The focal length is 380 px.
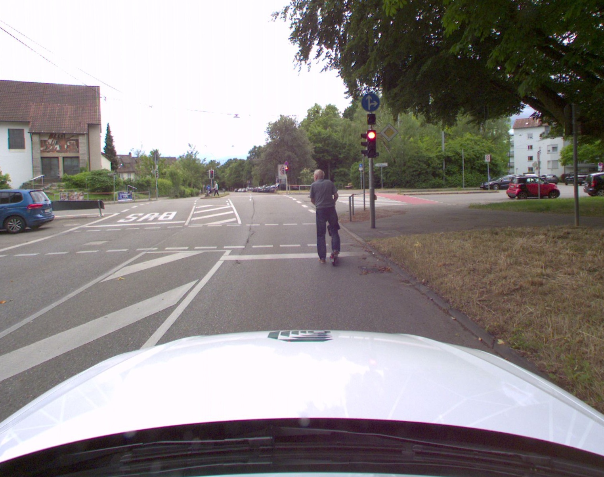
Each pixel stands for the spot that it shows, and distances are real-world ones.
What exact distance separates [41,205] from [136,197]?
29.0 m

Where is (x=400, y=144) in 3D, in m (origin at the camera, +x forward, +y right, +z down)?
(41.51, 10.85, -10.30)

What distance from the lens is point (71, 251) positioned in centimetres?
950

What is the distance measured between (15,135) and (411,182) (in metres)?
51.5

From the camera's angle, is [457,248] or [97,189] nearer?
[457,248]

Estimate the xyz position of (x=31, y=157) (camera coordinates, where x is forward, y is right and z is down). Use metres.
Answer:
(41.29, -30.13, -8.88)

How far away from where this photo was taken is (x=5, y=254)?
9339 millimetres

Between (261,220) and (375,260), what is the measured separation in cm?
833

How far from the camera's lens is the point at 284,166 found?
173 ft

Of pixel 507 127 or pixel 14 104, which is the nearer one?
pixel 14 104

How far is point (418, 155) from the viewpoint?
4164 centimetres

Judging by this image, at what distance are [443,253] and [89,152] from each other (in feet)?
155

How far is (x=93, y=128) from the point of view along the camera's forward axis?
143 feet

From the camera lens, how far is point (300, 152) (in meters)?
50.6

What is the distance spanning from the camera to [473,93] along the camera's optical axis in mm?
14793

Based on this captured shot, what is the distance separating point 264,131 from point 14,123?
29.2 m

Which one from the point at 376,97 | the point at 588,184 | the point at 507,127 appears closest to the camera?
the point at 376,97

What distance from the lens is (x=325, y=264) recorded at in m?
7.57

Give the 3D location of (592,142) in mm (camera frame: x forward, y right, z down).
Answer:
(15881, 12093, -3994)

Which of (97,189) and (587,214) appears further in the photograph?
(97,189)

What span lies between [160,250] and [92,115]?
4333 centimetres

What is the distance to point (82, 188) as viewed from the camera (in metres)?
35.2

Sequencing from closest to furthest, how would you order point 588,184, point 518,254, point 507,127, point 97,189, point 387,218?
point 518,254
point 387,218
point 588,184
point 97,189
point 507,127
